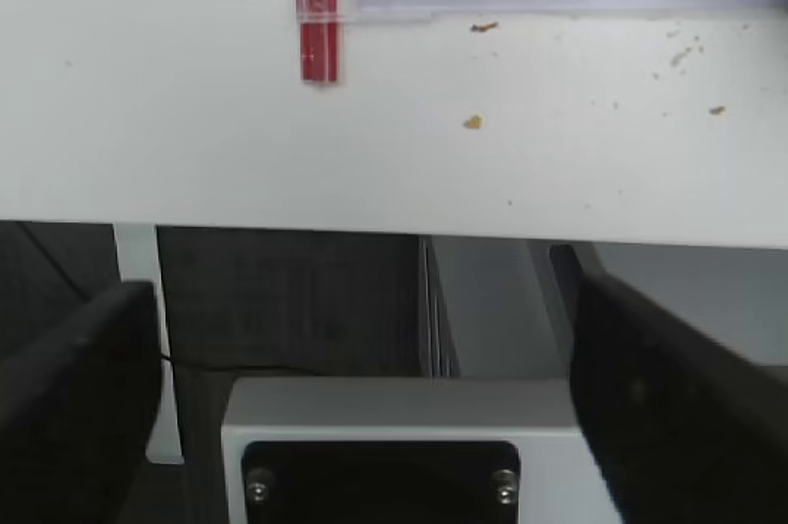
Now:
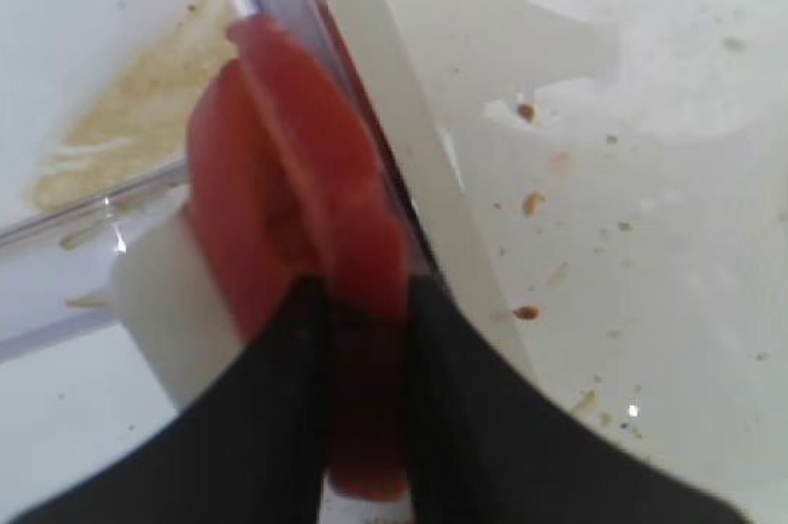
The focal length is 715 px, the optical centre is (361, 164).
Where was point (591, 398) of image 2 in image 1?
out of view
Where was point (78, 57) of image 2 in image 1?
out of view
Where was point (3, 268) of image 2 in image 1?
out of view
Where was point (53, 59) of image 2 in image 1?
out of view
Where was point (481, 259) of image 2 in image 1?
out of view
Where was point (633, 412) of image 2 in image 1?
out of view
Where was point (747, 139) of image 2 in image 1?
out of view
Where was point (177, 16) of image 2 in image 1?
out of view
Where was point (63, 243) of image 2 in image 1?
out of view
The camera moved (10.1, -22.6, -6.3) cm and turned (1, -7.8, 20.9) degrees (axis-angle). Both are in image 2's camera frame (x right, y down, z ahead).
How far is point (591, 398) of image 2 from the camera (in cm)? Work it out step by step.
Match in image 1: out of view, so can't triangulate
Depth by eye ~ 19.6 cm
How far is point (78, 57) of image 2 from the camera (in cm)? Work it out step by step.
Match in image 1: out of view, so can't triangulate
Depth by eye ~ 16.9 cm
